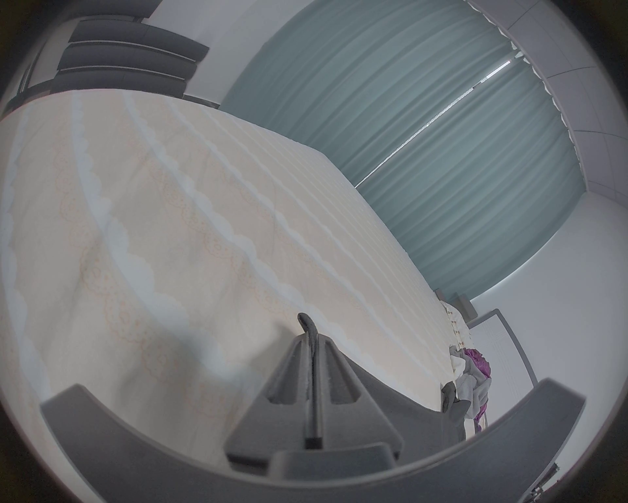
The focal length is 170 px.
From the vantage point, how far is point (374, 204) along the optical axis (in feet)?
4.252

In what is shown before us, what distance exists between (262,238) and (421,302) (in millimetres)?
615

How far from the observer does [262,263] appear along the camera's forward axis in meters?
0.141

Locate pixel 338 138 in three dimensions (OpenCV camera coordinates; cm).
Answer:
(19.2, -88.2, 116.2)

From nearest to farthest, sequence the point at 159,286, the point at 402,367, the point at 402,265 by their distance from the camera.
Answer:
the point at 159,286
the point at 402,367
the point at 402,265

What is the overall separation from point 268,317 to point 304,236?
0.123 m

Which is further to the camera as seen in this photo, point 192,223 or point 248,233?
point 248,233

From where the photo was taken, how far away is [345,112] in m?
1.063

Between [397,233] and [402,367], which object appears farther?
[397,233]

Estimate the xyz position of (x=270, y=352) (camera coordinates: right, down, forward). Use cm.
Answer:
(-2.8, 6.5, 9.9)

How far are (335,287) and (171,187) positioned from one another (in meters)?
0.195

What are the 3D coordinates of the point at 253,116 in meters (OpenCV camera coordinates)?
(-0.556, -1.248, 1.261)

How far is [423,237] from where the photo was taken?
1.303 m

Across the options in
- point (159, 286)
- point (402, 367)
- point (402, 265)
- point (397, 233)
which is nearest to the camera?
point (159, 286)

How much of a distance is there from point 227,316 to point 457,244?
1748mm

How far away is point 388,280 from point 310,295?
0.277 m

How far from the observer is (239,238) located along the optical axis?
0.454ft

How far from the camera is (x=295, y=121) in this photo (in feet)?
3.904

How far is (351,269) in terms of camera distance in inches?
10.29

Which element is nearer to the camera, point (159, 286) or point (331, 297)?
point (159, 286)

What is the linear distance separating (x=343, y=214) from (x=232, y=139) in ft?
0.979

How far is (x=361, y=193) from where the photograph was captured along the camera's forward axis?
128.9cm

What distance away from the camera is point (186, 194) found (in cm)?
12.0
